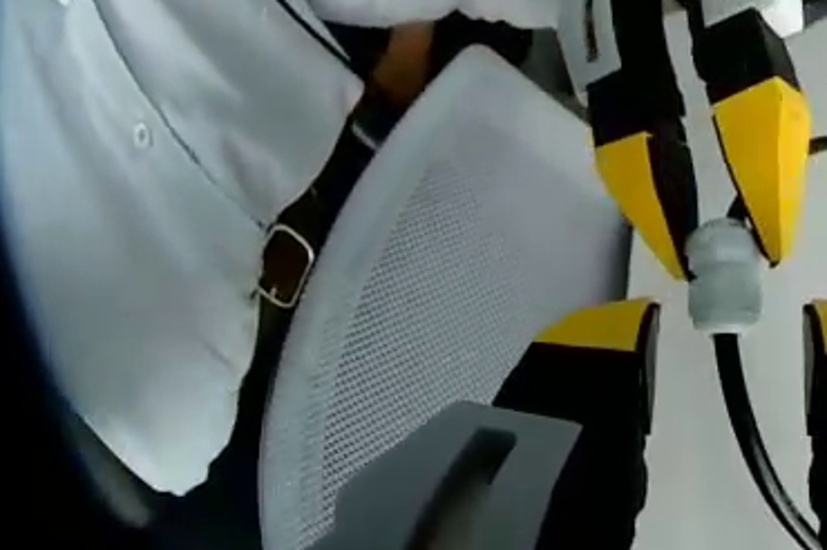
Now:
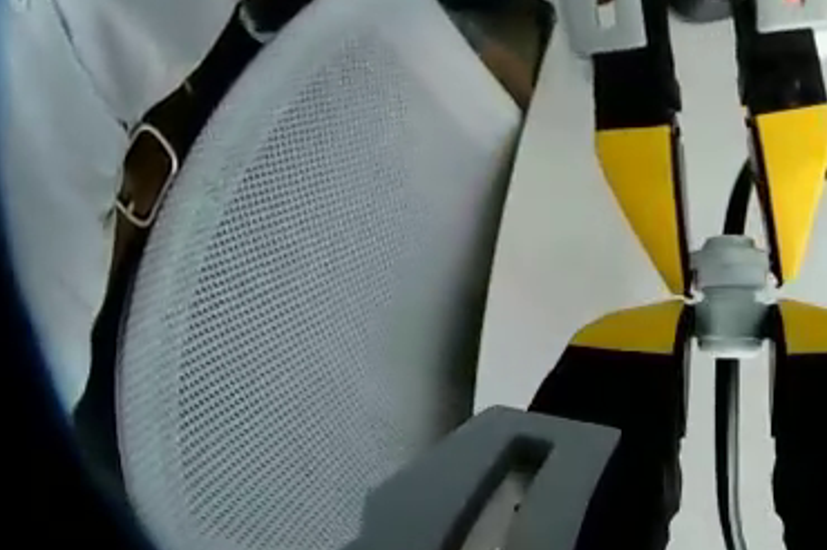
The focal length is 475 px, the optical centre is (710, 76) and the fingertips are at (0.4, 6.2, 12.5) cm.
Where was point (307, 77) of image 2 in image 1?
[419, 166]
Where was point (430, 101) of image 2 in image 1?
[539, 165]
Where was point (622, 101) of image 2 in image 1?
[614, 121]
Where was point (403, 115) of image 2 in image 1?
[516, 182]
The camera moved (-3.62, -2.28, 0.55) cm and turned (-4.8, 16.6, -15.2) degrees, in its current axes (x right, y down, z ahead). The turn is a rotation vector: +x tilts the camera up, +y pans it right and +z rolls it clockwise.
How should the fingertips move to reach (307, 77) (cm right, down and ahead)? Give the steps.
In image 1: (419, 166)
Lens distortion: too large to triangulate
Estimated depth ≈ 18.7 cm
Right of the camera ≈ -21.8 cm
Down from the camera ≈ 0.0 cm
From the fingertips = (right, down, depth) - fingertips = (-21.8, 0.0, 18.7) - (0.4, 6.2, 12.5) = (-22.2, -6.2, 6.2) cm
Would closing now pinch that exact spot? no
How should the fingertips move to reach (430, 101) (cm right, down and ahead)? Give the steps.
In image 1: (539, 165)
Lens distortion: too large to triangulate
Estimated depth ≈ 27.0 cm
Right of the camera ≈ -18.3 cm
Down from the camera ≈ 1.7 cm
From the fingertips = (right, down, depth) - fingertips = (-18.3, 1.7, 27.0) - (0.4, 6.2, 12.5) = (-18.7, -4.5, 14.5) cm
Would closing now pinch that exact spot? no
